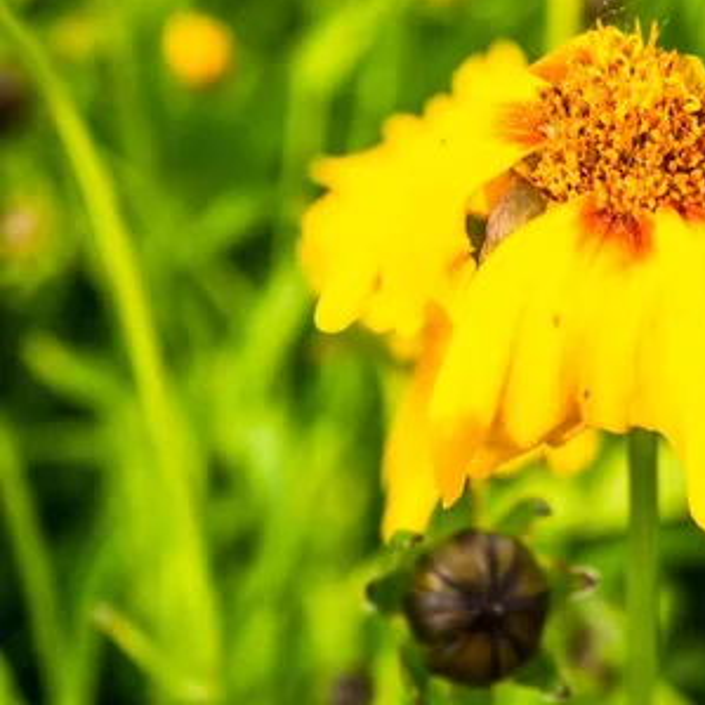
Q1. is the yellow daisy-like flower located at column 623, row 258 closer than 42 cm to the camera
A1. yes

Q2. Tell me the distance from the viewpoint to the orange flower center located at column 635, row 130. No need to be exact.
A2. The orange flower center located at column 635, row 130 is at a depth of 18 cm.

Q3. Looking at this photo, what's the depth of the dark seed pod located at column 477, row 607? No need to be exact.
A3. The depth of the dark seed pod located at column 477, row 607 is 19 cm.

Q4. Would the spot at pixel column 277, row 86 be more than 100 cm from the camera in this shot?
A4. no

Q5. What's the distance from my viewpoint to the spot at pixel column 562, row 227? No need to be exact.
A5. The estimated depth of the spot at pixel column 562, row 227 from the camera is 17 cm.

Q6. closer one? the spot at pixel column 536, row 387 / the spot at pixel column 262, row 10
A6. In the comparison between the spot at pixel column 536, row 387 and the spot at pixel column 262, row 10, the closer to the camera is the spot at pixel column 536, row 387.

